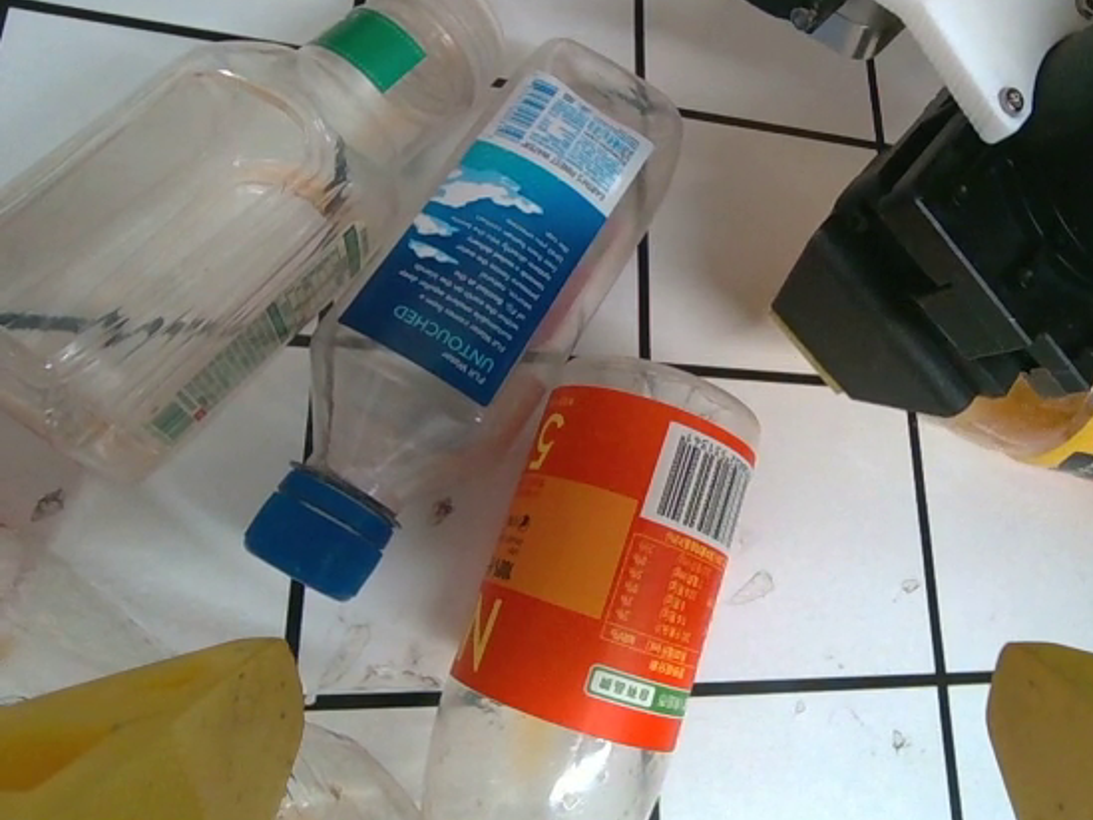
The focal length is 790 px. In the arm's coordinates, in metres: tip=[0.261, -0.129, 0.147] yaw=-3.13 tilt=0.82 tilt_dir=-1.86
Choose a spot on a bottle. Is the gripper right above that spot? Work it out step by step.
Bottle: pixel (435, 363)
Going straight down, the gripper lands at: (523, 664)
Error right in the image ≈ -0.024 m
Error up in the image ≈ 0.066 m
Image right, in the arm's axes = (cos(yaw), sin(yaw)) = (cos(-3.13), sin(-3.13)) = (-1.000, -0.012)
Image up, in the arm's axes = (-sin(yaw), cos(yaw)) = (0.012, -1.000)
Move = error right · image right + error up · image up = -0.024 · (-1.000, -0.012) + 0.066 · (0.012, -1.000) = (0.025, -0.066) m
Goal = tip + move = (0.261, -0.129) + (0.025, -0.066) = (0.286, -0.195) m
Distance to move = √(0.025² + (-0.066)²) = 0.071 m
Lined up (within 0.02 m)? 0.071 ≥ 0.02, so no
